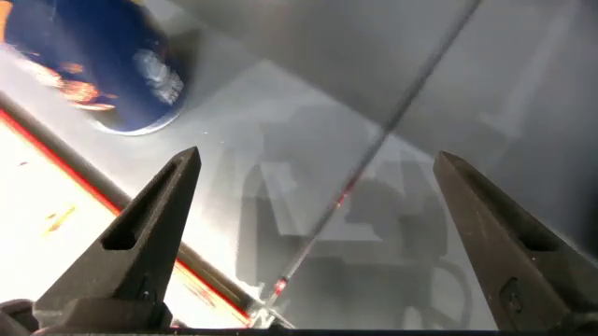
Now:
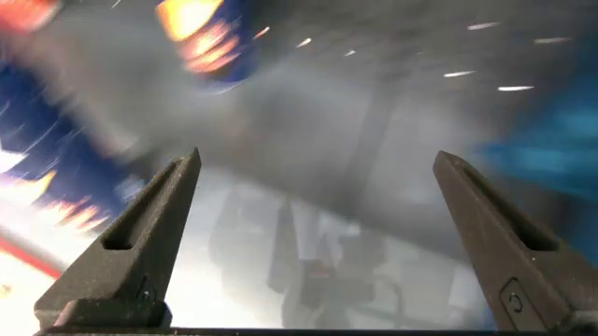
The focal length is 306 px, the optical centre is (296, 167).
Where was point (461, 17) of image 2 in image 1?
out of view
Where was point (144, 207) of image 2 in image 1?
on the gripper
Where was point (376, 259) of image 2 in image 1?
[422, 191]
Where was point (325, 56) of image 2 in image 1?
out of view
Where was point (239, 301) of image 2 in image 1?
[236, 202]
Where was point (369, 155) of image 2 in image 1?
[445, 57]
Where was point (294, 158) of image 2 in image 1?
[342, 42]
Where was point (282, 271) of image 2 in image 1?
[297, 178]
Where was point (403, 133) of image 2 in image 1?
[502, 35]
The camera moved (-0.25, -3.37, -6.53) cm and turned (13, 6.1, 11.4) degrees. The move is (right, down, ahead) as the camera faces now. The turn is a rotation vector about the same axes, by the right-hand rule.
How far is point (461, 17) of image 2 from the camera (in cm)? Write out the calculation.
Match in image 1: out of view, so can't triangulate
Estimated depth ≈ 27.3 cm
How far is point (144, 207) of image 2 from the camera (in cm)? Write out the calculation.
Match in image 1: it moves with the camera, so can't triangulate
Estimated depth ≈ 8.9 cm
